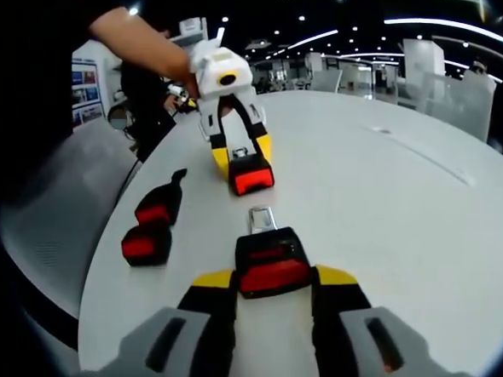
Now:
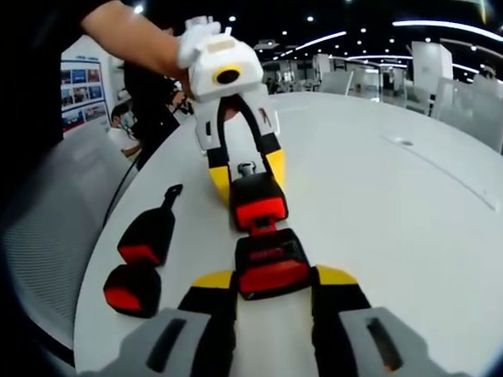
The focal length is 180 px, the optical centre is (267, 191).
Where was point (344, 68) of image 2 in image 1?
[337, 66]
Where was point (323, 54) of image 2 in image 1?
[315, 52]
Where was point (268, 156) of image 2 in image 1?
[257, 139]
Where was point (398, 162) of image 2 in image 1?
[375, 145]
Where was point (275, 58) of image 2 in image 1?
[268, 57]
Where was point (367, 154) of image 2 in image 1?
[346, 140]
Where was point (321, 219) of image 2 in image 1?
[302, 186]
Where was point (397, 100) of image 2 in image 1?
[390, 97]
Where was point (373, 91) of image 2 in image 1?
[366, 88]
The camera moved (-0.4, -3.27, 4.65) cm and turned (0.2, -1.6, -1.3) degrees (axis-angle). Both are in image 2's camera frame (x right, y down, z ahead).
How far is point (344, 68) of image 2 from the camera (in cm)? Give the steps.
Same point in image 1: (337, 66)
Lens distortion: too large to triangulate
Depth by eye ~ 472.9 cm
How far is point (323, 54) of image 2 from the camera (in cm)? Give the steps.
Same point in image 1: (315, 52)
Lens distortion: too large to triangulate
Depth by eye ~ 470.6 cm
